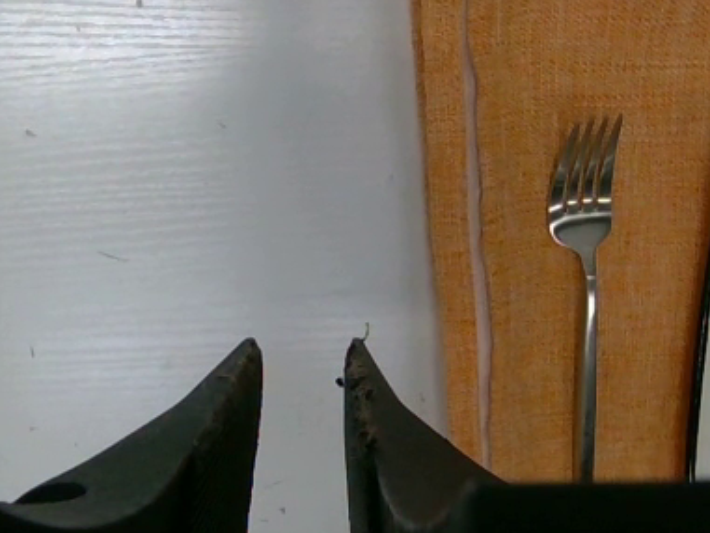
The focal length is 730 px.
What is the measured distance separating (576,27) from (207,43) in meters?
0.14

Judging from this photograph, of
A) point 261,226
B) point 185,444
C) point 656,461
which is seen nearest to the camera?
point 185,444

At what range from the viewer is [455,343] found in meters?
0.30

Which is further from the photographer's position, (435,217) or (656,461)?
(656,461)

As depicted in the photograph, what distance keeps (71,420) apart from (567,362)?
218 millimetres

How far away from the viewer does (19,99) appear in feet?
0.88

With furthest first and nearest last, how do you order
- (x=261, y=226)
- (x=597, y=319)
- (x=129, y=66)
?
(x=597, y=319) > (x=261, y=226) > (x=129, y=66)

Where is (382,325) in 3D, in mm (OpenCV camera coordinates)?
(12, 25, 316)

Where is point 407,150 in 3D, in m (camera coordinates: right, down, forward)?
(0.020, -0.046, 0.292)

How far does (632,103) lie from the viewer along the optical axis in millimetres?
288

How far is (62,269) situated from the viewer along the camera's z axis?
0.29m

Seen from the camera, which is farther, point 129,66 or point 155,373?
point 155,373

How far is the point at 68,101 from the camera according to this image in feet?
0.89

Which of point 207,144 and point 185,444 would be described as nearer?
point 185,444

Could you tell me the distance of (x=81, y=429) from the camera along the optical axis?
12.48 inches

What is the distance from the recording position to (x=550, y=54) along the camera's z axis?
0.899ft

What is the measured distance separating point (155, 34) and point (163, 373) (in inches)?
5.49

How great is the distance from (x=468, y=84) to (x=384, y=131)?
38 millimetres

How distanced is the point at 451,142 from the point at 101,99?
132mm

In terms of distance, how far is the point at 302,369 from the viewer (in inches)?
12.54

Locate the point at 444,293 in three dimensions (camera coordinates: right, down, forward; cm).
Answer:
(3.6, 1.1, 29.6)

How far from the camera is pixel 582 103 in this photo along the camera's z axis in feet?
0.93

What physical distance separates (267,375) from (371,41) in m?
0.14
